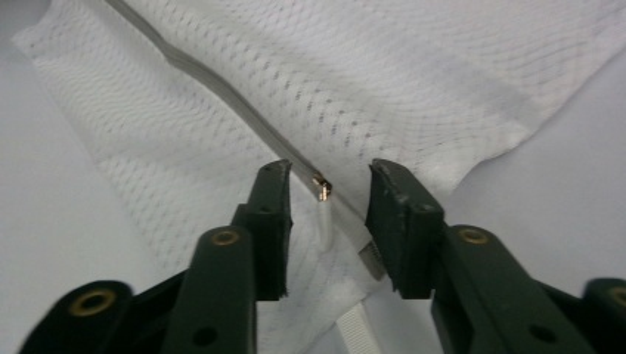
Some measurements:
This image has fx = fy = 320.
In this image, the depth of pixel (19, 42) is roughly 234 millimeters.
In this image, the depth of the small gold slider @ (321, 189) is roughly 120 millimeters.
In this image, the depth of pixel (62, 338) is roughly 50 millimeters.
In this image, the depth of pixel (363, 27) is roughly 169 millimeters.
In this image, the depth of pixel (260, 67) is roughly 136 millimeters.
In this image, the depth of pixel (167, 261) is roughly 138 millimeters.
